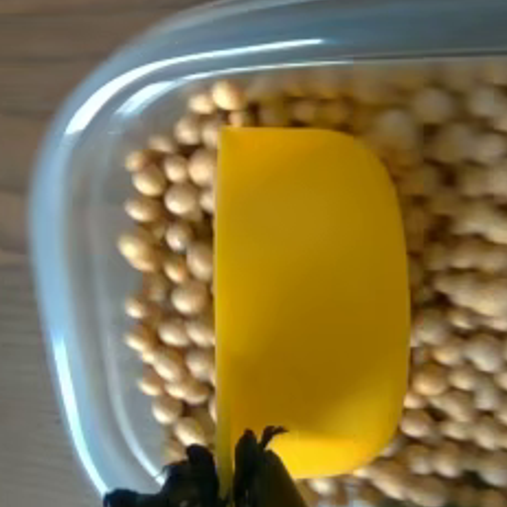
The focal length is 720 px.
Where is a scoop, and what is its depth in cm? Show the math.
Pixel: (308, 220)
Edge pixels: (312, 130), (312, 475)
Size in the image = 475 - 130 = 345 px
True size ~ 5.9 cm
Distance from the camera = focal length * true size / size in the image = 720 * 5.9 / 345 = 12.3 cm
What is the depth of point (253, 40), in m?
0.116
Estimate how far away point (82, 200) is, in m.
0.137
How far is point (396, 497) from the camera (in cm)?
14.8
